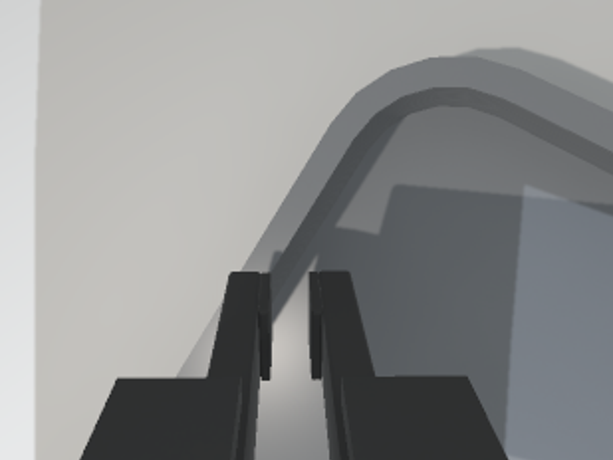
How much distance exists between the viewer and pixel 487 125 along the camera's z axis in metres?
0.11

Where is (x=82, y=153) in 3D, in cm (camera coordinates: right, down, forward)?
(-7.4, -2.5, 15.0)

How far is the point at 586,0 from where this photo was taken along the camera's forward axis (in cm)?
10.7

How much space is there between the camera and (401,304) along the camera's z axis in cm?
11.8

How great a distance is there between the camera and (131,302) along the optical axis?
0.14 m

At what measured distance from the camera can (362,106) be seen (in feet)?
0.33

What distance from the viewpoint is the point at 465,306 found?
0.372 feet

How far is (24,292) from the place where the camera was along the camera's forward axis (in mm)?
158

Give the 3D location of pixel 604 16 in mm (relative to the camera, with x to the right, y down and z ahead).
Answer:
(66, -48, 106)

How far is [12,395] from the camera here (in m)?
0.16

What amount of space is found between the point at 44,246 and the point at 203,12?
0.09m

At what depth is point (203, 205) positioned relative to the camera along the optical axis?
0.449ft

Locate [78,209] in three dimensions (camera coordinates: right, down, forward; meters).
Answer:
(-0.074, -0.007, 0.151)
